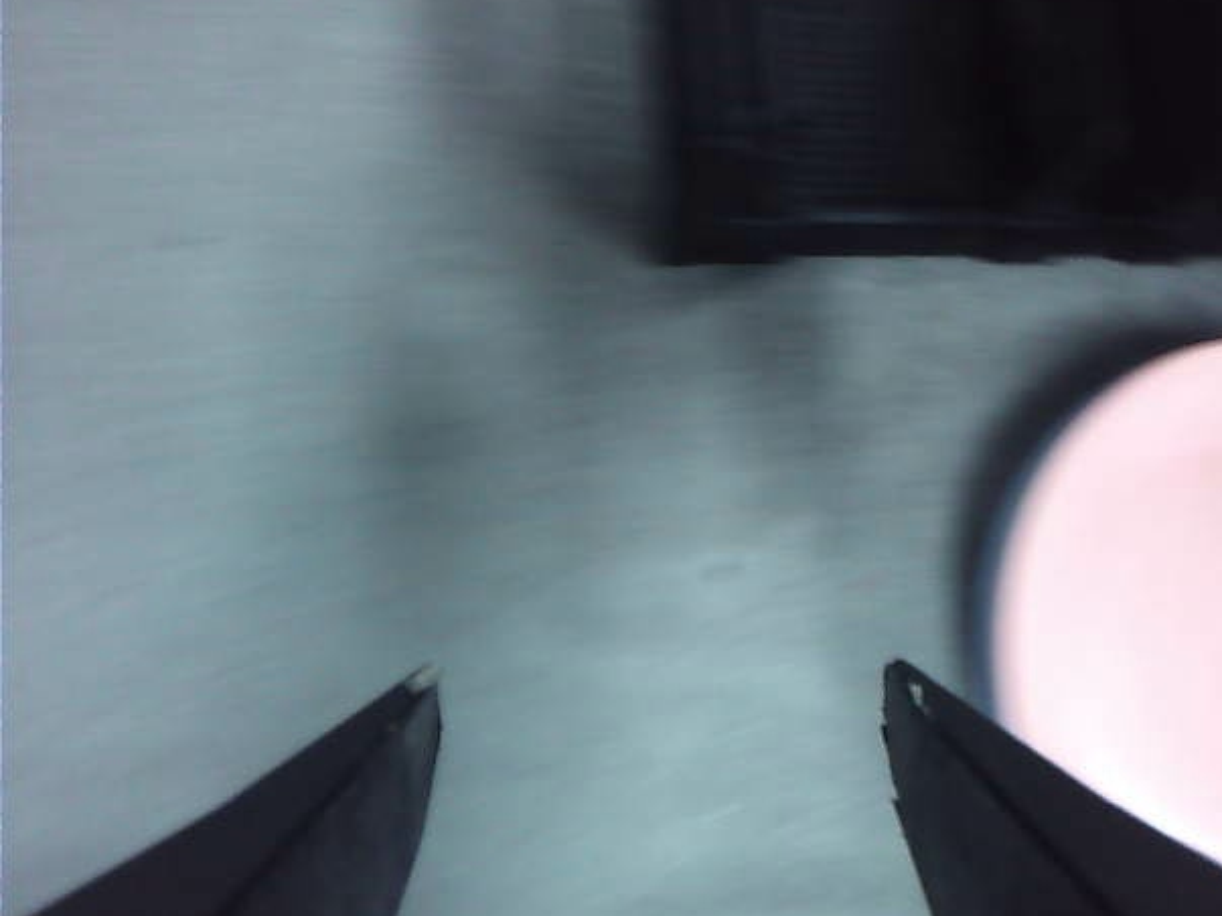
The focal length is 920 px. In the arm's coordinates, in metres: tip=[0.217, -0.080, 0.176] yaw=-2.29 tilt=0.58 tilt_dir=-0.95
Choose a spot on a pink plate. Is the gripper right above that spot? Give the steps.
Pink plate: pixel (1156, 596)
Where the gripper would land: (590, 680)
Offset right in the image ≈ 0.181 m
Offset up in the image ≈ 0.026 m
Image right, in the arm's axes = (cos(yaw), sin(yaw)) = (cos(-2.29), sin(-2.29)) = (-0.659, -0.752)
Image up, in the arm's axes = (-sin(yaw), cos(yaw)) = (0.752, -0.659)
Move = offset right × image right + offset up × image up = 0.181 × (-0.659, -0.752) + 0.026 × (0.752, -0.659) = (-0.100, -0.153) m
Target = tip + move = (0.217, -0.080) + (-0.100, -0.153) = (0.117, -0.233) m
Distance to move = √((-0.100)² + (-0.153)²) = 0.183 m
Lined up (within 0.02 m)? 0.183 ≥ 0.02, so no
